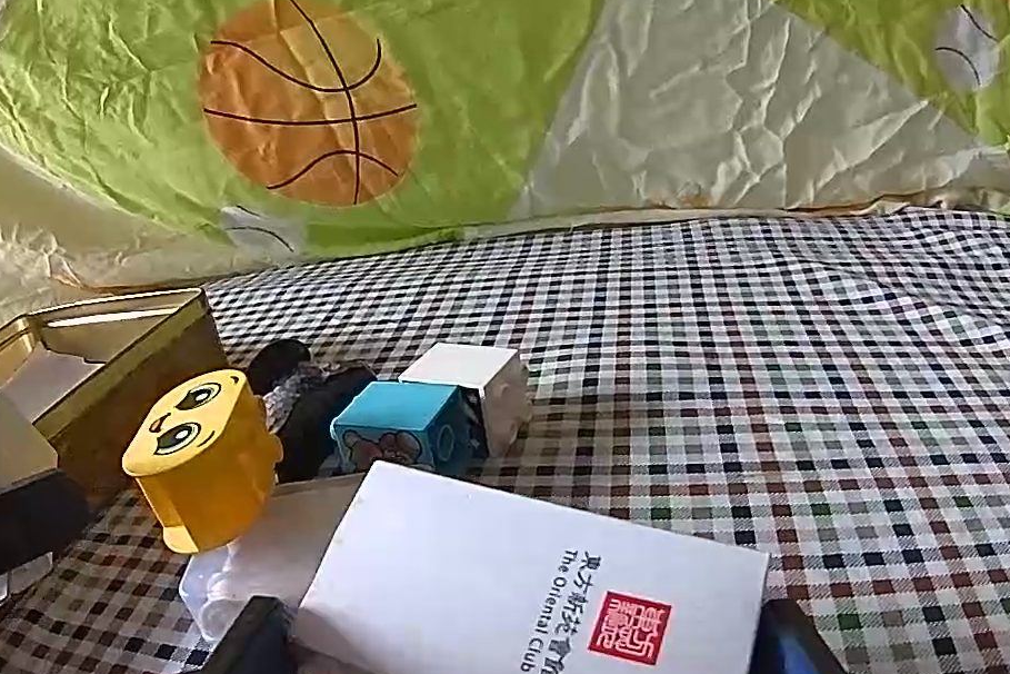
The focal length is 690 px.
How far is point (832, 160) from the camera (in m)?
0.427
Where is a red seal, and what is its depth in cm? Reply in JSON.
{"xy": [628, 628], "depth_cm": 10.2}
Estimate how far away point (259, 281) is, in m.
0.497
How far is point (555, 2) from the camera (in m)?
0.382
